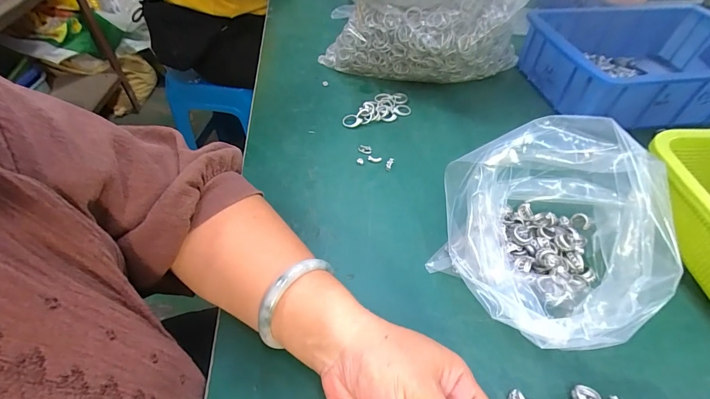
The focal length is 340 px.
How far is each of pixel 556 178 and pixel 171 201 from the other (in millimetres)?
321

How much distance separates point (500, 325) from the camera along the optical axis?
0.278 meters

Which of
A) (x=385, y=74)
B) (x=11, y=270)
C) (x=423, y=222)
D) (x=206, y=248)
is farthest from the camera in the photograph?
(x=385, y=74)

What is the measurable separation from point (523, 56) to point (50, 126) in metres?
0.603

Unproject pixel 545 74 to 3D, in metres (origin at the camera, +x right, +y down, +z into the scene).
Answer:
(0.283, -0.185, 0.496)

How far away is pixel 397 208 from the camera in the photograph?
35.9cm

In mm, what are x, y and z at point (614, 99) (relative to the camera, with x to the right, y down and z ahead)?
(316, -121, 405)

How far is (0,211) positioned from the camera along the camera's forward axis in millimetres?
154

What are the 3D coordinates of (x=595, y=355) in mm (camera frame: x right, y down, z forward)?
(188, 123, 263)

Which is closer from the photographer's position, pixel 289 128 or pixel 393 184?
pixel 393 184

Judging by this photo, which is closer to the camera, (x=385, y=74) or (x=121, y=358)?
(x=121, y=358)

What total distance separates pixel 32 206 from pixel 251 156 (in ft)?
0.798

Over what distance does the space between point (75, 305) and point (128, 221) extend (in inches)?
2.69

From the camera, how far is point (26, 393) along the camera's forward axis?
141mm

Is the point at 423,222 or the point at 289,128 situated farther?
the point at 289,128

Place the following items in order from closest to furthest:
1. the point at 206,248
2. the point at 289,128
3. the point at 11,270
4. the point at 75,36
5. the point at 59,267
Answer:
1. the point at 11,270
2. the point at 59,267
3. the point at 206,248
4. the point at 289,128
5. the point at 75,36

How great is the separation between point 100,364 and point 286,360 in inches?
4.79

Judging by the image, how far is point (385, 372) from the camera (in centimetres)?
18.3

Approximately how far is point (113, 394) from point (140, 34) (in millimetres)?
1664

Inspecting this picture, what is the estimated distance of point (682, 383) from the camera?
9.95 inches

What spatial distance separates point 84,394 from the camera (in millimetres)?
156

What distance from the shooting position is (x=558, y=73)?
466 millimetres

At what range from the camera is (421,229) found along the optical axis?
1.120ft
